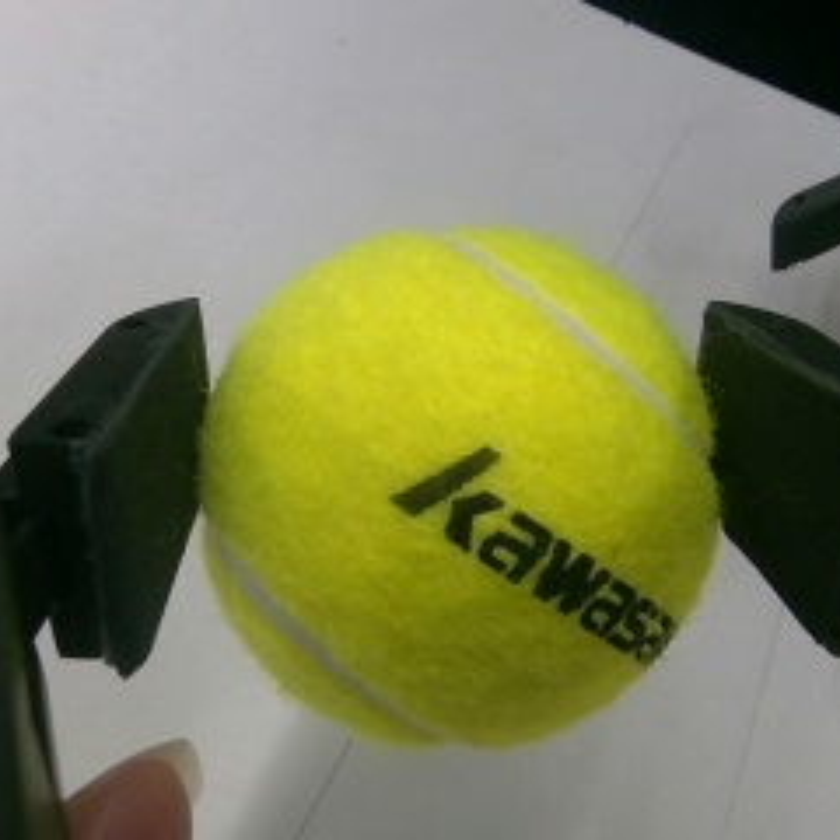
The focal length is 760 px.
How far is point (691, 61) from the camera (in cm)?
37.5
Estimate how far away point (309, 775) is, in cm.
18.0
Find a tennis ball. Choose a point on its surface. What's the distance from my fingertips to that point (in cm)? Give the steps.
Where the fingertips would meet: at (435, 387), depth ≈ 10.8 cm
Tennis ball: at (460, 488), depth ≈ 7.6 cm
Ahead = object depth - fingertip depth = 7.6 - 10.8 = -3.2 cm
Right of the fingertips ≈ 0.1 cm
Down from the fingertips ≈ 1.1 cm
Distance = √(ahead² + right² + down²) = √((-3.2)² + 0.1² + 1.1²) = 3.4 cm
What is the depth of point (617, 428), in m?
0.079
